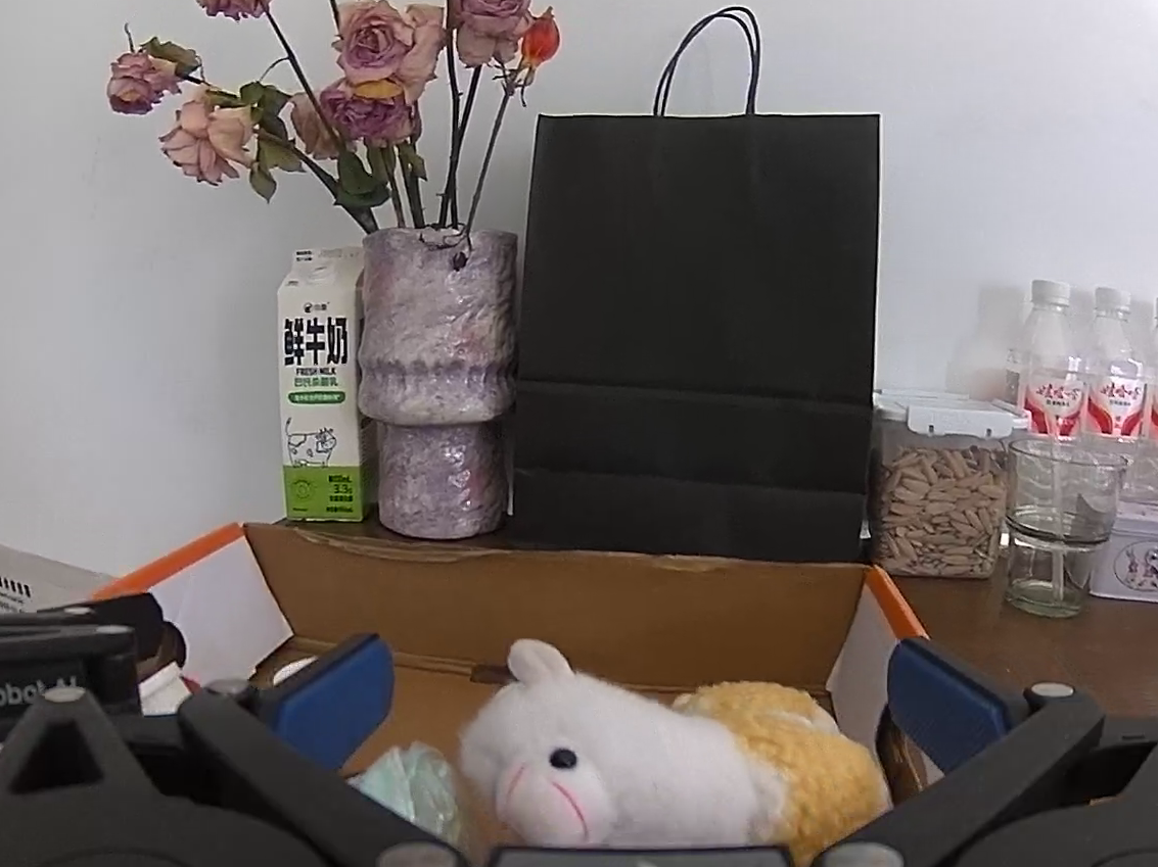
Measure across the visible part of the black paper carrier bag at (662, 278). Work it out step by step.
Physical span ≈ 24.8 cm
Edge pixels: (525, 273), (875, 288)
Span in the image = √((875 − 525)² + (288 − 273)²) = 350 px
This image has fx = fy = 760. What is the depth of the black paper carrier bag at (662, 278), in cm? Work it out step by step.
Depth = focal length × physical span ÷ span in the image = 760 × 24.8 ÷ 350 = 53.9 cm
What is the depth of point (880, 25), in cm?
55.2
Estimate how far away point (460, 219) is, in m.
0.58
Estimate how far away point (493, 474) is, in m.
0.61
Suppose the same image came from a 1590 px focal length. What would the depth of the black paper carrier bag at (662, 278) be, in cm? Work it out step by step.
Depth = focal length × physical span ÷ span in the image = 1590 × 24.8 ÷ 350 = 112.7 cm
